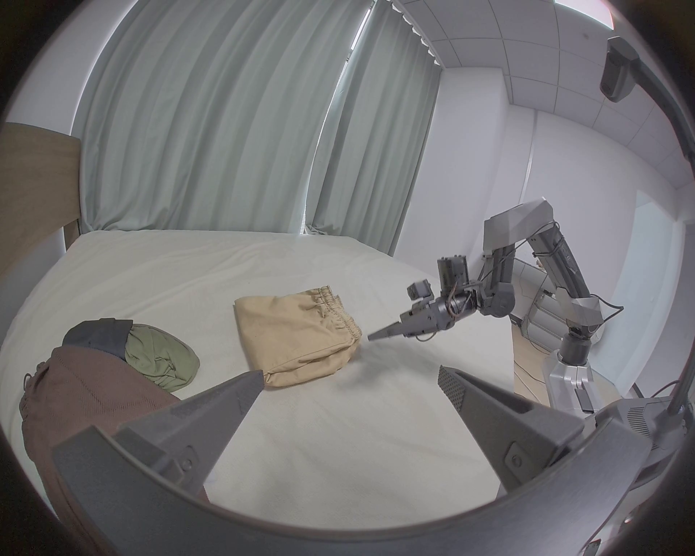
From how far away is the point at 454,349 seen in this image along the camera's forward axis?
0.484m

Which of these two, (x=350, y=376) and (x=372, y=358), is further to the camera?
(x=372, y=358)

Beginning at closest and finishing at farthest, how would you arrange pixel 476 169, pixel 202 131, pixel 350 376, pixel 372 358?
pixel 350 376 < pixel 372 358 < pixel 202 131 < pixel 476 169

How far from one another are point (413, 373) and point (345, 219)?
1580 millimetres

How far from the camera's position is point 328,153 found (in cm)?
122.8

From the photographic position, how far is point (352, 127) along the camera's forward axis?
1.213 meters

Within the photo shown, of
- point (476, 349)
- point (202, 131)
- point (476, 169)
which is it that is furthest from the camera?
point (476, 169)

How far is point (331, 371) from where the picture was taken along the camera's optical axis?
1.039 ft

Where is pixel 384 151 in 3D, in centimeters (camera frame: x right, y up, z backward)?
(36.4, 123.1, -158.6)

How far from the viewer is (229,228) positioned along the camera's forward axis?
105.2cm

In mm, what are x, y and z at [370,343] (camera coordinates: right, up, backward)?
(55, -156, -434)

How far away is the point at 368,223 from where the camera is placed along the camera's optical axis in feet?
6.209

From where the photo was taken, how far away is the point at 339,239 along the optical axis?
1.571 meters

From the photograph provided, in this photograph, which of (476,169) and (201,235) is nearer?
(201,235)

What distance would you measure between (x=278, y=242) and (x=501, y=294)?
1.041 metres

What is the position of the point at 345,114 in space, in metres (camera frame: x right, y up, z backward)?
(-0.014, 1.245, -1.142)

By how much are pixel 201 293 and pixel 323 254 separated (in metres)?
0.682

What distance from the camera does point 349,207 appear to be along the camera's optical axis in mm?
1712

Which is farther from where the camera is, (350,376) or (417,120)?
(417,120)

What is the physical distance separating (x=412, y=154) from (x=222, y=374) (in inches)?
93.77

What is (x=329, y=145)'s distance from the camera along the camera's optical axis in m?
1.200

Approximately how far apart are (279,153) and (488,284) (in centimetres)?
128.9

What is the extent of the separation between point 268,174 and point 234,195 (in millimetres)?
255
